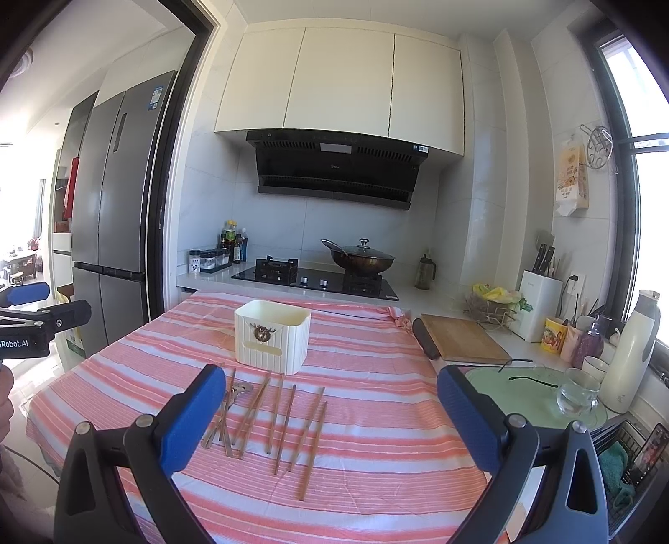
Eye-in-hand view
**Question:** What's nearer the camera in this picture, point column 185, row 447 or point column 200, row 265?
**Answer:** point column 185, row 447

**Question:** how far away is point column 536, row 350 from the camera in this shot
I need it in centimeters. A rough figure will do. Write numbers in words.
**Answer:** sixty-six centimetres

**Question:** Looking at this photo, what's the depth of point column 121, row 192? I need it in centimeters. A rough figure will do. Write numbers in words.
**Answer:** eighty-nine centimetres

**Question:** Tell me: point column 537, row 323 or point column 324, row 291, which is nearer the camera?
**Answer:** point column 537, row 323

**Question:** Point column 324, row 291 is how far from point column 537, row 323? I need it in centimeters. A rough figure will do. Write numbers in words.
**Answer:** eighty-seven centimetres

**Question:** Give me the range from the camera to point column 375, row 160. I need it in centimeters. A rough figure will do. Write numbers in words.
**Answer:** one hundred twenty centimetres

